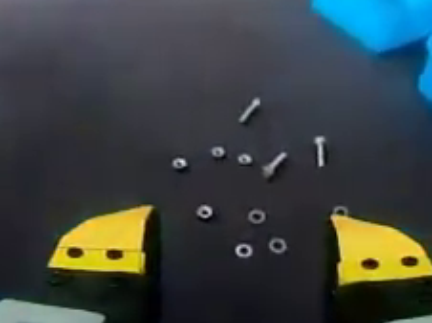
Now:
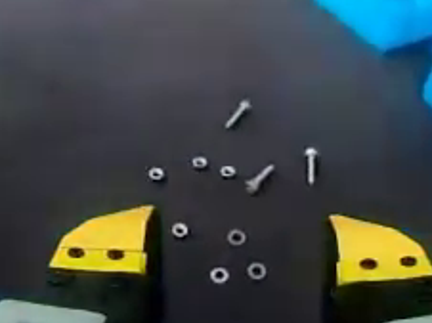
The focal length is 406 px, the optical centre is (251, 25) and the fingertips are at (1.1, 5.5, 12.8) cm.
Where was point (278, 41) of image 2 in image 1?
[280, 46]
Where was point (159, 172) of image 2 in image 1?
[182, 162]
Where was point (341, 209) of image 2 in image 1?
[345, 202]
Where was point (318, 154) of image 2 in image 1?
[327, 142]
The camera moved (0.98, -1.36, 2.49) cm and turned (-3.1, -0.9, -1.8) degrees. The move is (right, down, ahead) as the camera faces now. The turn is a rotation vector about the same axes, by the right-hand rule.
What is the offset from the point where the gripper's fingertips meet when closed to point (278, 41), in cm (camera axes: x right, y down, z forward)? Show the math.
Match in image 1: (280, 46)
Lens distortion: small
With the camera's turn undone = (280, 46) rotated by (3.1, 0.9, 1.8) degrees = (286, 25)
Shift in y = 25 - 41 = -16 px
Pixels from centre = 25 - 25 = 0 px
Depth = (focal length * move down - pixels from centre * move ahead) / shift = (406 * (-1.36) - 0 * 2.49) / (-16) = (-552.16 - 0) / (-16) = -552.16 / (-16) = 34.5 cm
Right of the camera = (x - centre x) * depth / focal length = (278 - 251) * 34.5 / 406 = 2.3 cm
Down from the camera = (y - centre y) * depth / focal length = (41 - 25) * 34.5 / 406 = 1.4 cm
From the fingertips = (right, down, depth) - fingertips = (2.3, 1.4, 34.5) - (1.1, 5.5, 12.8) = (1.2, -4.1, 21.7) cm
Between the fingers? no
